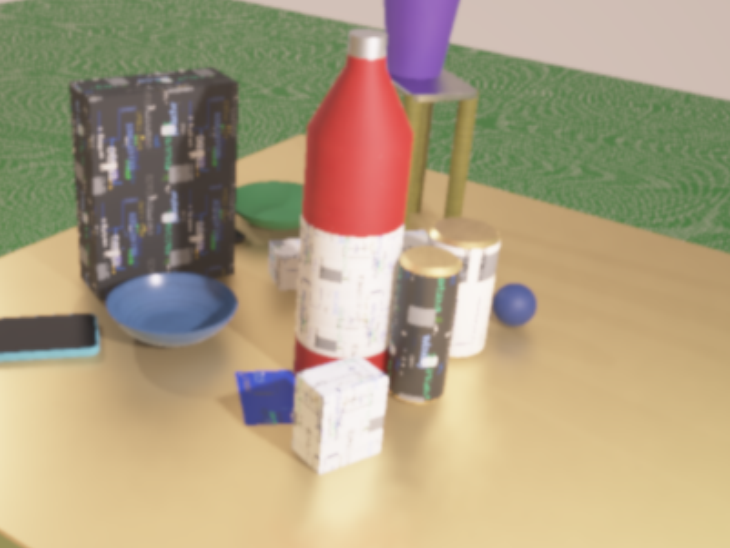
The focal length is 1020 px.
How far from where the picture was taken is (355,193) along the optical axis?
827 millimetres

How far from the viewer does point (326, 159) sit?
822 millimetres

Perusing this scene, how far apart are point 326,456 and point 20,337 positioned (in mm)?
335

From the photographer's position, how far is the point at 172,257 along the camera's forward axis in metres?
1.057

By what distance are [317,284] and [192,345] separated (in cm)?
16.9

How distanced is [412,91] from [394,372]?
357 mm

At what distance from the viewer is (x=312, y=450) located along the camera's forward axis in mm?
807

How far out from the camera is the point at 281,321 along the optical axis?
40.39 inches

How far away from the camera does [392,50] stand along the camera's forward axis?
1.164m

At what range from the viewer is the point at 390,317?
2.971 feet

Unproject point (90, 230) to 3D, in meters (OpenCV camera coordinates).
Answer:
(-0.276, -0.044, 1.012)

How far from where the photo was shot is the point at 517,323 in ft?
3.404

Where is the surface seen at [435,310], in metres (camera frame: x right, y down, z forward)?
(0.059, 0.031, 0.866)

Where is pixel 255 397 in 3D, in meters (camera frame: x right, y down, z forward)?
(-0.097, 0.109, 0.896)

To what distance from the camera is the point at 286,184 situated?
1297mm

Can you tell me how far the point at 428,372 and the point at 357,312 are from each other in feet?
0.272

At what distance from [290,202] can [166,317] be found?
1.077ft

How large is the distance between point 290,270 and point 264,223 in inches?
5.22
